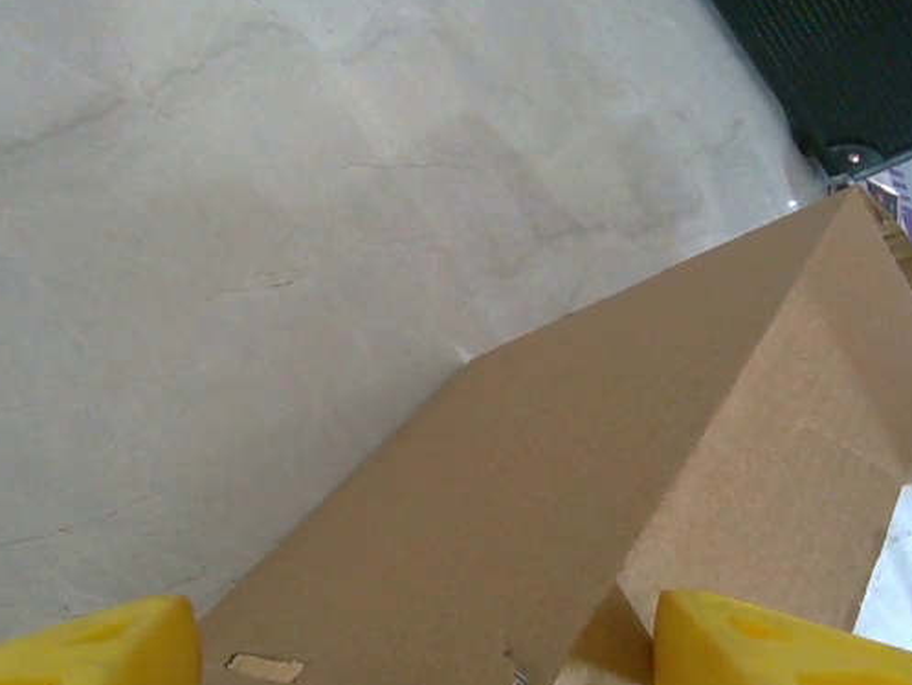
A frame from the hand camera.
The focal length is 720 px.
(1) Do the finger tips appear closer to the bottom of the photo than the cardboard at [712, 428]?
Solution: Yes.
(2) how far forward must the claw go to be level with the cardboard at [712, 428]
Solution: 2.6cm.
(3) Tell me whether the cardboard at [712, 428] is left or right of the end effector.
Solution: That's right.
